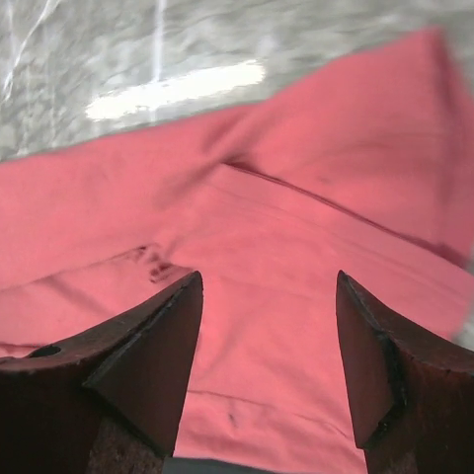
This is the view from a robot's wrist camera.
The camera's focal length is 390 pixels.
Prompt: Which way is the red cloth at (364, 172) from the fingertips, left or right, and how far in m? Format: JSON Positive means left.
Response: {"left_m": -0.057}

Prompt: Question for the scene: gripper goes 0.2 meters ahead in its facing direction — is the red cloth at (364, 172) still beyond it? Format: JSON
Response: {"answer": false}

